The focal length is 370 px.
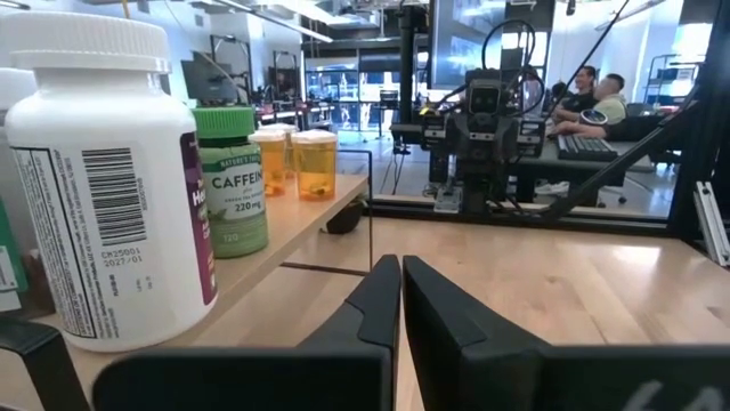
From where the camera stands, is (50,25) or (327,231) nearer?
(50,25)

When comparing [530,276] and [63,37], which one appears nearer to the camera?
[63,37]

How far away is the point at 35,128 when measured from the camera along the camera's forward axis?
122 mm

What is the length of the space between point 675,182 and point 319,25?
15.728 feet

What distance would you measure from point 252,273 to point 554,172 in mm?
1053

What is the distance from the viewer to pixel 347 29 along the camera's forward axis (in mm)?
4680

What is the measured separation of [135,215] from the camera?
5.41 inches

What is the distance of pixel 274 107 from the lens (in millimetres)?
4717

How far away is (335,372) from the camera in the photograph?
35mm

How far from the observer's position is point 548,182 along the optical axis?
3.737 feet

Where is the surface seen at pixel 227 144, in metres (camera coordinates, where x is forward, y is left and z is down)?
(0.226, 0.086, -0.040)

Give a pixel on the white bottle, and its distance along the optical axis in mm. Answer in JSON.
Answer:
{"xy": [106, 184], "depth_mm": 130}

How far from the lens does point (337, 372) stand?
35mm

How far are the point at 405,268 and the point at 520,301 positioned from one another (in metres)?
0.418

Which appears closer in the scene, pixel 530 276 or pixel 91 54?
pixel 91 54

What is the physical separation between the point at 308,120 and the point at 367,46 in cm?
118.2

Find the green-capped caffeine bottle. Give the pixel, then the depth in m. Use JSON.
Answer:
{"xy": [230, 176], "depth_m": 0.227}

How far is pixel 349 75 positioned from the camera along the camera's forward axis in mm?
4667

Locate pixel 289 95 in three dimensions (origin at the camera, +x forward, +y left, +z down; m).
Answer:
(4.729, 1.012, -1.461)
